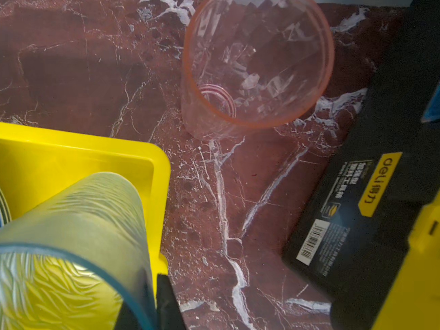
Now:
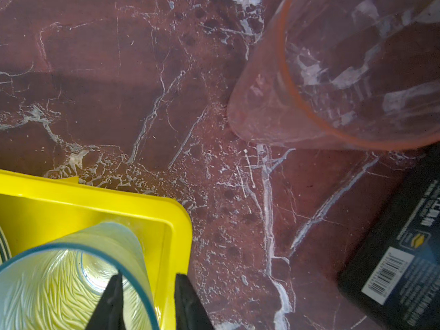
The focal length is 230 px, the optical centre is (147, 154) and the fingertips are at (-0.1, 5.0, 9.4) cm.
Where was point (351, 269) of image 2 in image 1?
[291, 242]
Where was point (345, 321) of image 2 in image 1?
[291, 290]
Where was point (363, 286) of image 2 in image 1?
[297, 254]
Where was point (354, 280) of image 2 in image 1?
[292, 251]
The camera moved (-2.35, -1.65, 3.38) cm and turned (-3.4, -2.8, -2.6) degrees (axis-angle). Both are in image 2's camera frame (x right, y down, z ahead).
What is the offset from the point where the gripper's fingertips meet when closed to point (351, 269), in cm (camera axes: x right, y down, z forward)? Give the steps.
Match in image 1: (291, 242)
Lens distortion: small
Without the rotation = (291, 242) rotated by (3.4, 2.8, 2.6) degrees = (300, 236)
Parallax in x = 300 − 351 = -51 px
Pixels from centre = 300 − 147 = 153 px
Depth = (focal length × move right − pixels from centre × move ahead) / parallax = (230 × (-2.35) − 153 × 3.38) / (-51) = (-540.5 − 517.14) / (-51) = -1057.64 / (-51) = 20.7 cm
Right of the camera ≈ 18.5 cm
Down from the camera ≈ 9.8 cm
Offset = (right, down, depth) − fingertips = (18.5, 9.8, 20.7) − (-0.1, 5.0, 9.4) = (18.6, 4.8, 11.3) cm
Would closing now pinch that exact spot? no
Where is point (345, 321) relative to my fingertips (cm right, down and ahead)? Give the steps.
Match in image 1: (291, 290)
Lens distortion: small
Without the rotation = (291, 290) rotated by (3.4, 2.8, 2.6) degrees = (296, 283)
Parallax in x = 296 − 345 = -49 px
Pixels from centre = 296 − 147 = 149 px
Depth = (focal length × move right − pixels from centre × move ahead) / parallax = (230 × (-2.35) − 149 × 3.38) / (-49) = (-540.5 − 503.62) / (-49) = -1044.12 / (-49) = 21.3 cm
Right of the camera ≈ 18.5 cm
Down from the camera ≈ 14.6 cm
Offset = (right, down, depth) − fingertips = (18.5, 14.6, 21.3) − (-0.1, 5.0, 9.4) = (18.6, 9.6, 11.9) cm
Would closing now pinch that exact spot? no
